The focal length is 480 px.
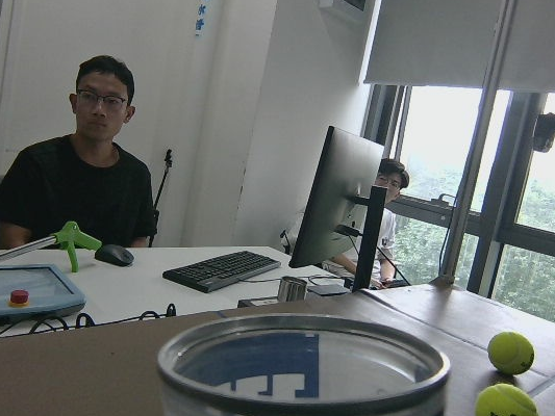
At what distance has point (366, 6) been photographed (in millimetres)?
2801

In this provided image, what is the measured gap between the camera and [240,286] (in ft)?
4.336

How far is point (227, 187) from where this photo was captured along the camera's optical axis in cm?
258.6

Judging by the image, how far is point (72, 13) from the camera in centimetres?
240.3

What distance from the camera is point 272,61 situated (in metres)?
2.445

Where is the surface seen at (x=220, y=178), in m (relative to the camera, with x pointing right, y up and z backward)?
(-0.312, 0.162, -2.623)

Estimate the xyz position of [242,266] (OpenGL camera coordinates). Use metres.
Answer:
(-0.106, -0.176, -1.450)

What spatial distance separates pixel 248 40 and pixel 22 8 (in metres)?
1.093

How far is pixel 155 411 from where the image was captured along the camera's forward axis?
0.498 m

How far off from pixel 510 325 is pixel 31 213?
1348mm

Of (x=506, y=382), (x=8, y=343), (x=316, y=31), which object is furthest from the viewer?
(x=316, y=31)

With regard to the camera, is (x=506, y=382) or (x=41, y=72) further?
(x=41, y=72)

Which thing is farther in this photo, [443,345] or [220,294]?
[220,294]

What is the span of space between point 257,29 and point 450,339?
196.6 centimetres

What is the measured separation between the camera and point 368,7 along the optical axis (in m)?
2.822

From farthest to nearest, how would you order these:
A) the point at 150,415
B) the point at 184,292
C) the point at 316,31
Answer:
the point at 316,31 → the point at 184,292 → the point at 150,415

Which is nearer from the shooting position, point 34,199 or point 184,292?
point 184,292

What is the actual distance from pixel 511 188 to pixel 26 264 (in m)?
2.391

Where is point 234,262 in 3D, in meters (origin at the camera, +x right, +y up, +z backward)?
(-0.131, -0.168, -1.490)

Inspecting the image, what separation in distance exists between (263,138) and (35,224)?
132.3 centimetres

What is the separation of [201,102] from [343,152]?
1.733 meters

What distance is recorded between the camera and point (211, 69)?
266.6 cm

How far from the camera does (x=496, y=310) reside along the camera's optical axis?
1.197 meters
